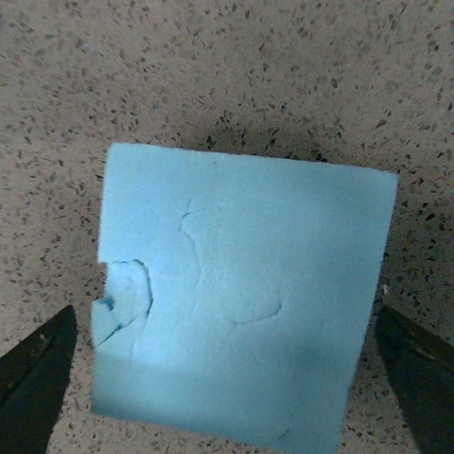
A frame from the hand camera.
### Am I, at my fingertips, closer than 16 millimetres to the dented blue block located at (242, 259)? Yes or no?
no

